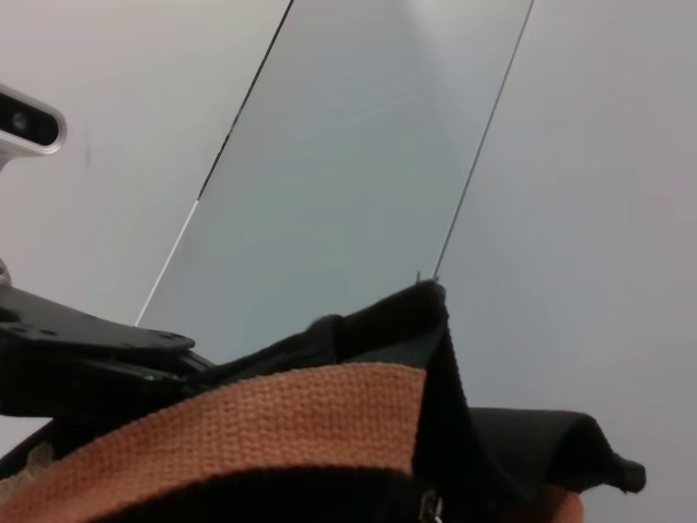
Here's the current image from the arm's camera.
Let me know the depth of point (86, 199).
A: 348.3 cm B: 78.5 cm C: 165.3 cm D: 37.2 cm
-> B: 78.5 cm
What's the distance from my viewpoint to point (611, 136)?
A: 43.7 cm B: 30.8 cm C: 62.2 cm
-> C: 62.2 cm
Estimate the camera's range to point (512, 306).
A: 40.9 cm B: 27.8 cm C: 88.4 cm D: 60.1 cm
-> D: 60.1 cm
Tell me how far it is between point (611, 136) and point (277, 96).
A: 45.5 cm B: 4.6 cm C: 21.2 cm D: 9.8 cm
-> A: 45.5 cm
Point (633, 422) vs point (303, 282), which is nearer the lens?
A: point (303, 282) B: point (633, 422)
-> B: point (633, 422)
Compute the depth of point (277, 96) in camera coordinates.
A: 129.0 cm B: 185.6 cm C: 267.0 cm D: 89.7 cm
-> D: 89.7 cm
